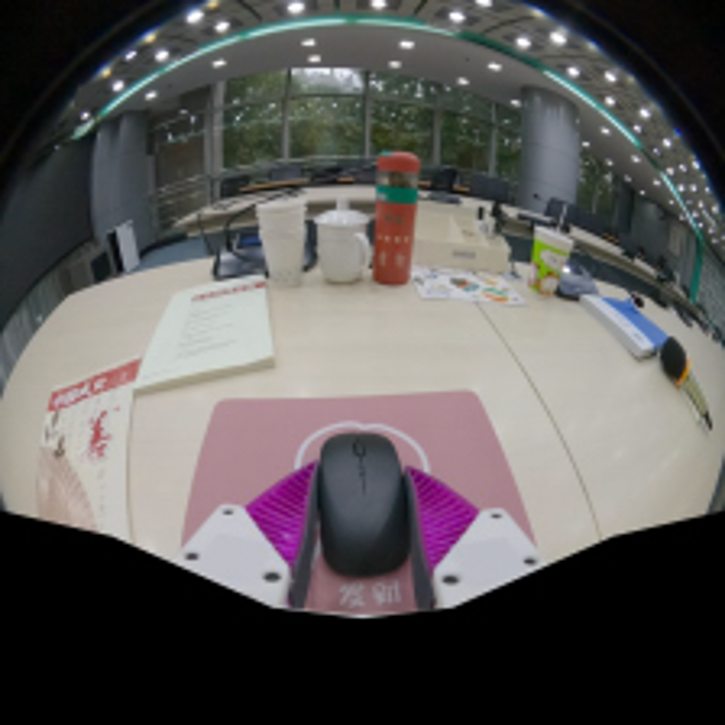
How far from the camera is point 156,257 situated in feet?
10.162

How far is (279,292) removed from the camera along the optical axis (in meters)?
0.438

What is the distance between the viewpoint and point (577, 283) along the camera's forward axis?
493 millimetres

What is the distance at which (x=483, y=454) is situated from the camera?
21.7cm

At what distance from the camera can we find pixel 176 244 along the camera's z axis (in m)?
3.528

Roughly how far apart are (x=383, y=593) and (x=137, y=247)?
5.194 metres

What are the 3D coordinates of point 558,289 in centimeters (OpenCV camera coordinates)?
(42.5, -15.7, 49.4)

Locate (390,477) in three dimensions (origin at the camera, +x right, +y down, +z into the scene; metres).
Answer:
(0.015, 0.066, 0.152)

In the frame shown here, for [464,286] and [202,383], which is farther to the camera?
[464,286]

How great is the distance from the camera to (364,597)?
130 millimetres

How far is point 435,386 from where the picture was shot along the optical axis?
0.283m

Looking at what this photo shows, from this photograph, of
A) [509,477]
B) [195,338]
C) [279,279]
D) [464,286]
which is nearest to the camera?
[509,477]

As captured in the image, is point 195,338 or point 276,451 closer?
point 276,451

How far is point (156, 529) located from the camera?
0.145 m

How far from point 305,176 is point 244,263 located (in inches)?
175.18

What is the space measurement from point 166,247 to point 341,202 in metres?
4.729

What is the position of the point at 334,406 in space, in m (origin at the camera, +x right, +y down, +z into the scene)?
(-0.026, 0.041, 0.257)

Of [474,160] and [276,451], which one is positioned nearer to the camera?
[276,451]

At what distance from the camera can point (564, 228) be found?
141.3 centimetres

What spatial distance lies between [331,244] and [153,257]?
4382 mm

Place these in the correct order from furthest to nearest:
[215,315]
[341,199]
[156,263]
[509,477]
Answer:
[156,263] → [341,199] → [215,315] → [509,477]

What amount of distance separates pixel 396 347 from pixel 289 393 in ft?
0.444

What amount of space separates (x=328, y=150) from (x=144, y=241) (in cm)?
349.4
